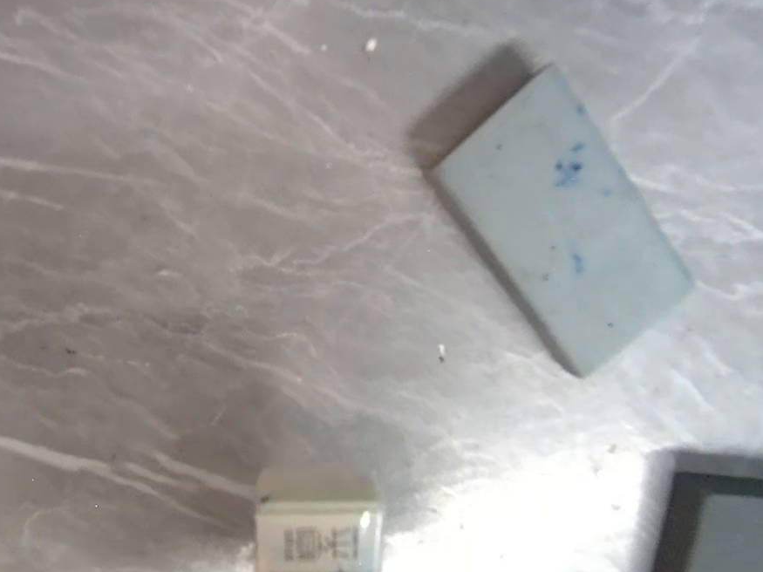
What's the end-to-end length of the light blue eraser at (534, 180)?
A) 4cm
B) 2cm
=> A
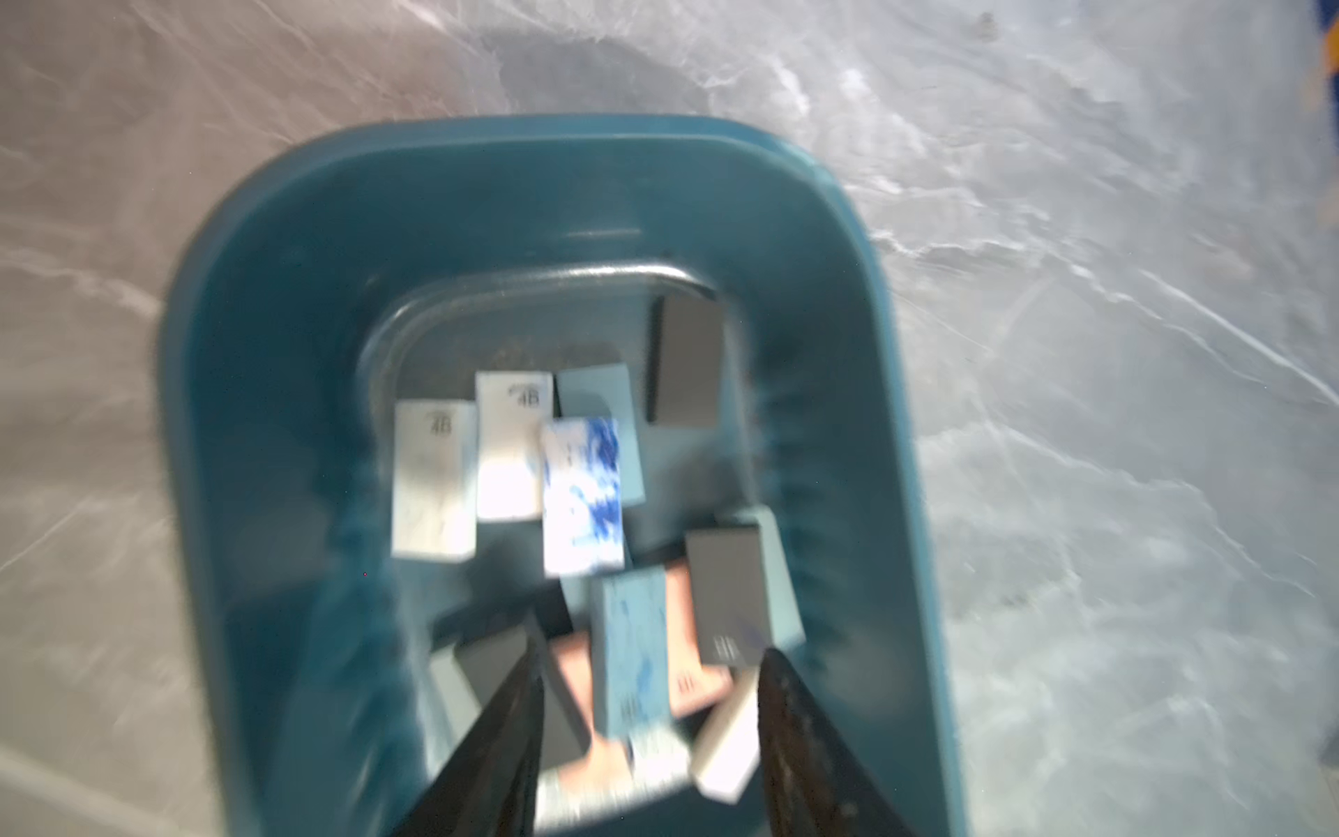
What's the end-to-end length of the dark grey eraser at (690, 353)? A rough figure will do.
=> 4cm
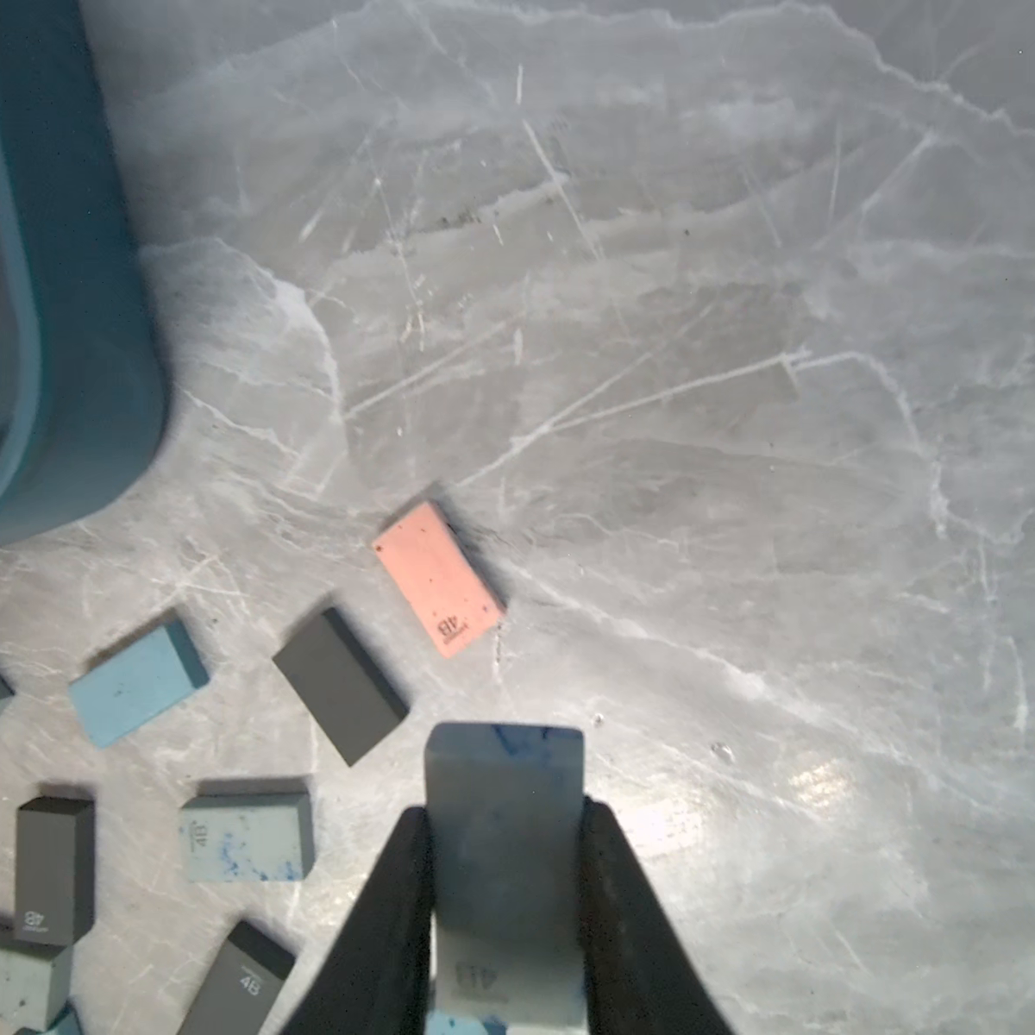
What's the end-to-end length of the black eraser at (328, 666)?
A) 9cm
B) 4cm
=> B
